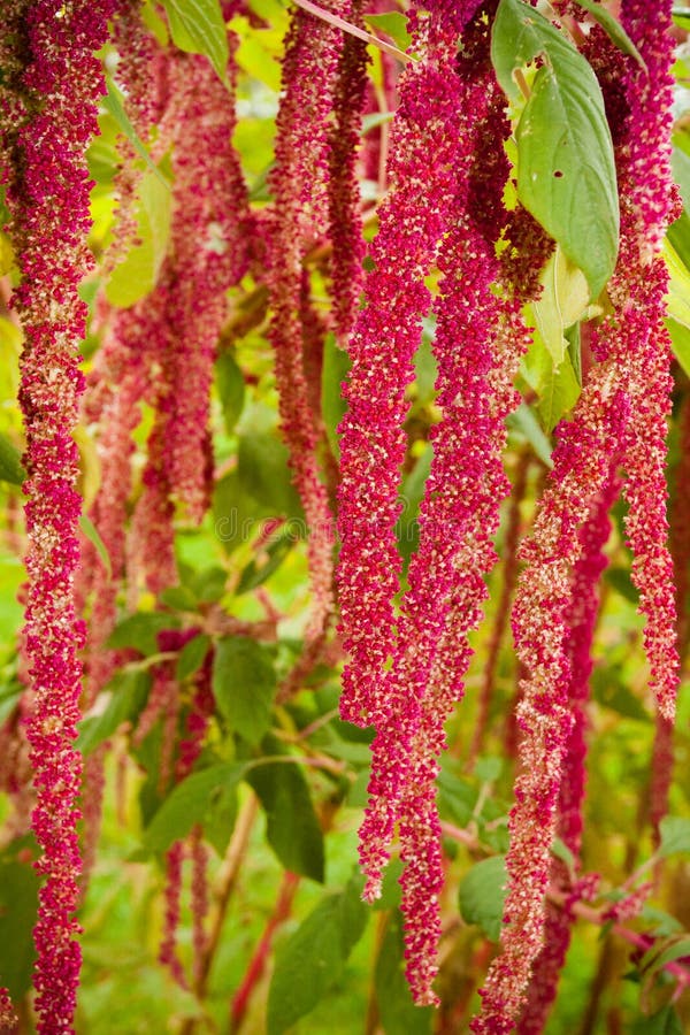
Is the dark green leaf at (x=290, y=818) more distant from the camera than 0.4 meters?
Yes
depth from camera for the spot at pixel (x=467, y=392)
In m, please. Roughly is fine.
Approx. 0.55 meters
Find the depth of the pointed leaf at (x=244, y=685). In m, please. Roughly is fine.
Approx. 0.85 meters
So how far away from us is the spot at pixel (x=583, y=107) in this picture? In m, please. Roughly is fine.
Approx. 0.52 meters
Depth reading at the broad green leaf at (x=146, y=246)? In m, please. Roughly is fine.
Approx. 0.78 meters
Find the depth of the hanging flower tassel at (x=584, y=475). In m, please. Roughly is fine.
Approx. 0.55 meters
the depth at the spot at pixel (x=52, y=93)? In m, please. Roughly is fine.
Approx. 0.54 meters
